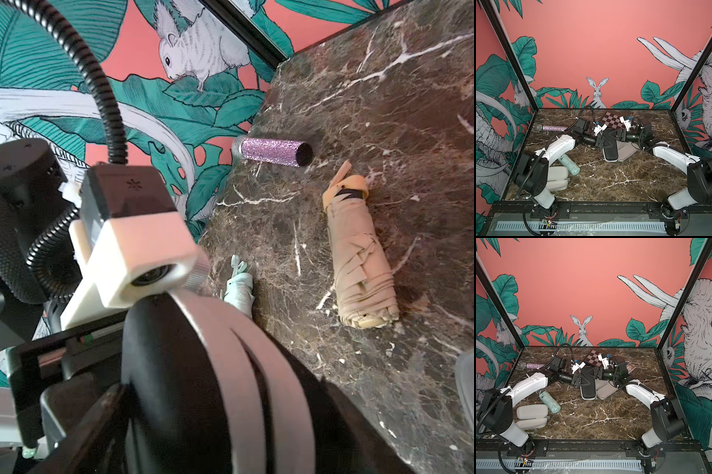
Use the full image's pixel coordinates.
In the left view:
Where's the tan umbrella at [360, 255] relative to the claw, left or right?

right

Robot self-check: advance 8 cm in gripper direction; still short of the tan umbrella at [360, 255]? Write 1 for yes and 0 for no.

1

